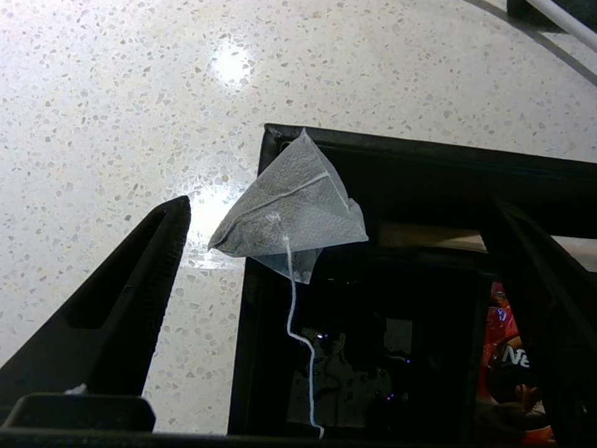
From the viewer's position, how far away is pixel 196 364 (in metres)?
0.204

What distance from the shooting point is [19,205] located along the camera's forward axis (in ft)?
0.731

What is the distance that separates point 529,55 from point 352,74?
0.116 meters

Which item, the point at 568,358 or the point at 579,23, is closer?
the point at 568,358

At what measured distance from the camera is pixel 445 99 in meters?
0.245

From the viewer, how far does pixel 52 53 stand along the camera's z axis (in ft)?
0.803

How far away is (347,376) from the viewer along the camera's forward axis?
0.638 feet

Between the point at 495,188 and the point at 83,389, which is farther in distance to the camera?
the point at 495,188

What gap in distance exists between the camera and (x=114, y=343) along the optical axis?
0.073m

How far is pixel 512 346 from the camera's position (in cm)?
16.2

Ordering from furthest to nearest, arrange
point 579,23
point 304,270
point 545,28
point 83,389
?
1. point 545,28
2. point 579,23
3. point 304,270
4. point 83,389

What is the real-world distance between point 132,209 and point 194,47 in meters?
0.107

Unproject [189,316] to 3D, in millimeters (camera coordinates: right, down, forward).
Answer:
(-57, 48, 210)

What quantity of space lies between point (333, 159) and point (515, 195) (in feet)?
0.229

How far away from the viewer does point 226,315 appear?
0.210 metres

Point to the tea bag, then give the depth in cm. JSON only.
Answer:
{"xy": [291, 208], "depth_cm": 11.7}

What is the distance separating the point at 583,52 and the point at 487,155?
0.622 feet

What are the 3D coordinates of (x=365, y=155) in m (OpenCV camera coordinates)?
(0.023, -0.023, 0.134)
